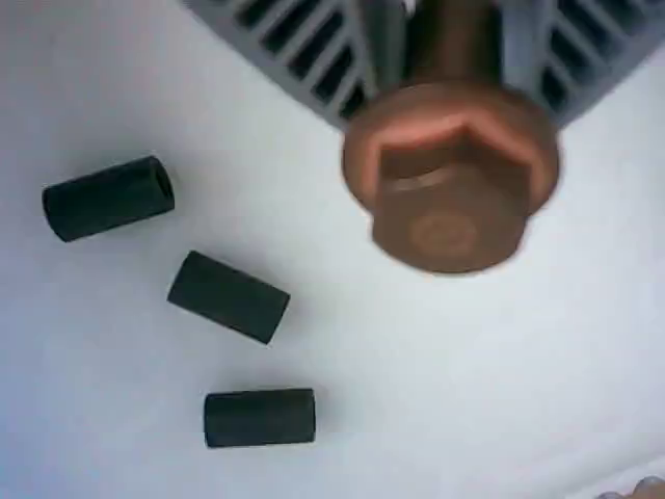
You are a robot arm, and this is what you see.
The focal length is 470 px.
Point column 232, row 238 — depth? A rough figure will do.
Approximately 29 cm
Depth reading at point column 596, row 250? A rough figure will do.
Approximately 30 cm
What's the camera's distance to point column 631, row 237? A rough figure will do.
Approximately 30 cm
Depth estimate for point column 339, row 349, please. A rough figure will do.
Approximately 29 cm
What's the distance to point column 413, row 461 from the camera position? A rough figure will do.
Approximately 28 cm
